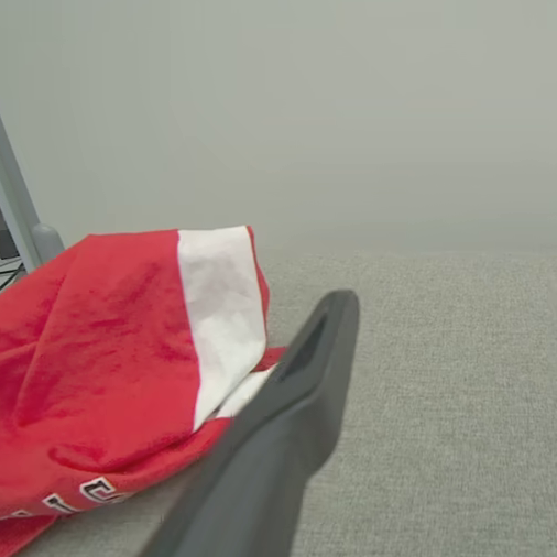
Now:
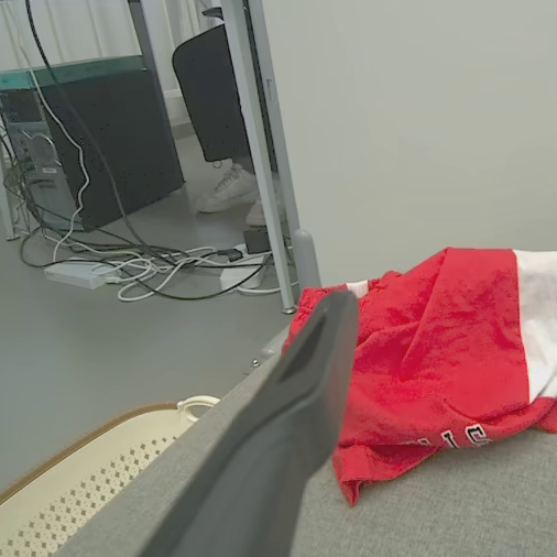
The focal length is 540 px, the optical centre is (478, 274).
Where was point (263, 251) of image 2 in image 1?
[17, 254]
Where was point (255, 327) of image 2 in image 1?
hidden
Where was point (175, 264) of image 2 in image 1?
out of view
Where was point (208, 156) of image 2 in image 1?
out of view
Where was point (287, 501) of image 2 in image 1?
on the gripper
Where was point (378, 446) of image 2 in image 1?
out of view
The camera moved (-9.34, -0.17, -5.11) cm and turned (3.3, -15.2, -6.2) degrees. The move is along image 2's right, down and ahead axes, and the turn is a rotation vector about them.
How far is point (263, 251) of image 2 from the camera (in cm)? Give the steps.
Match in image 1: (17, 254)
Lens distortion: too large to triangulate
Depth: about 146.1 cm
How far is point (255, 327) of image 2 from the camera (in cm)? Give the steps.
Match in image 1: hidden, so can't triangulate
Depth: about 119.1 cm
